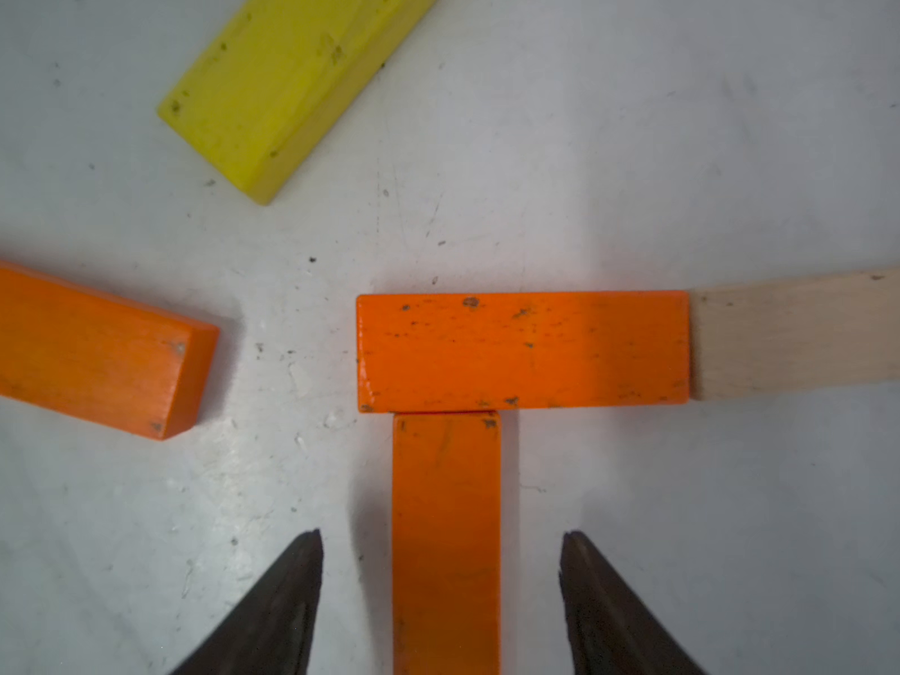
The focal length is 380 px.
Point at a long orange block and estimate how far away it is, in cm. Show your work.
Location: (505, 350)
Endpoints: (357, 354), (689, 349)
Span in the image = √((689 − 357)² + (354 − 349)²) = 332 px
True span ≈ 8.7 cm
Depth = focal length × true span / span in the image = 380 × 8.7 / 332 = 10.0 cm
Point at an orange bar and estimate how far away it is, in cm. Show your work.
Location: (81, 352)
Endpoints: (32, 402), (69, 283)
Span in the image = √((69 − 32)² + (402 − 283)²) = 125 px
True span ≈ 2.8 cm
Depth = focal length × true span / span in the image = 380 × 2.8 / 125 = 8.5 cm
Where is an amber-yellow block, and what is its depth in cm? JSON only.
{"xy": [280, 73], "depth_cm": 9.1}
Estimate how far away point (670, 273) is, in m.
0.112
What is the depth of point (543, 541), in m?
0.113
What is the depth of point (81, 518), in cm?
10.4
